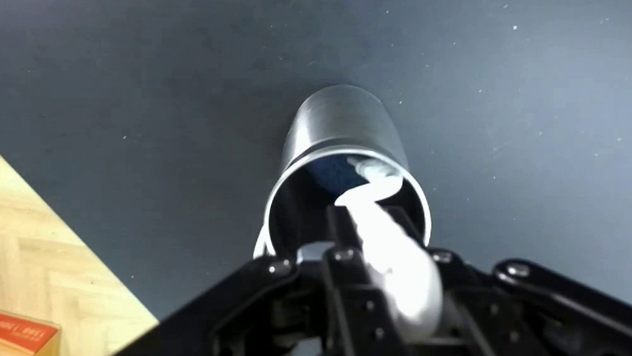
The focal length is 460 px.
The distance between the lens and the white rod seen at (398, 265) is 5.1 inches.
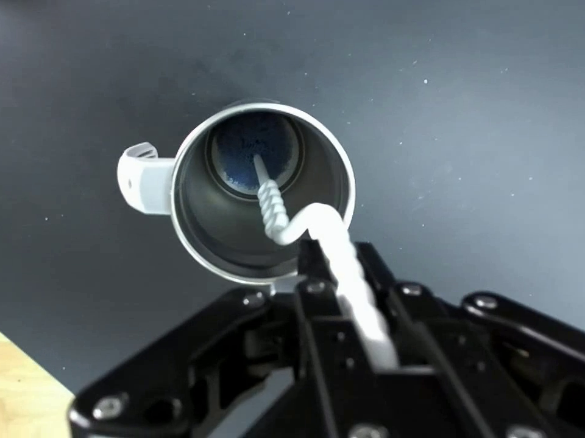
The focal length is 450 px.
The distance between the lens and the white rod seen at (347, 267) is 5.8 inches.
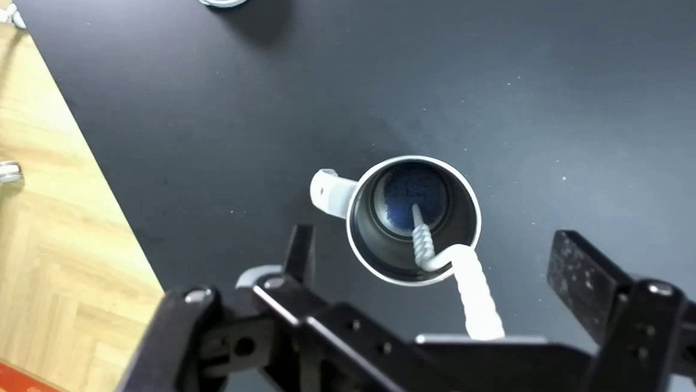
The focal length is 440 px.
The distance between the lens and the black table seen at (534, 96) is 19.2 inches.
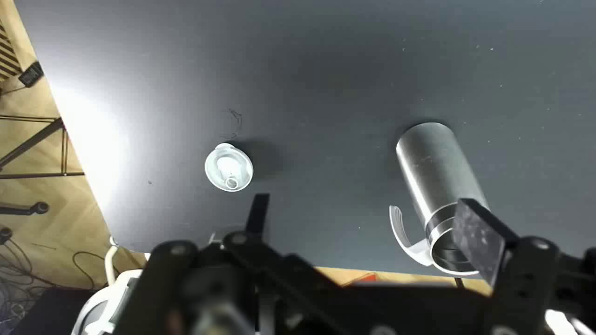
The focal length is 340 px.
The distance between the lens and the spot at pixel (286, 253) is 29.8 inches.
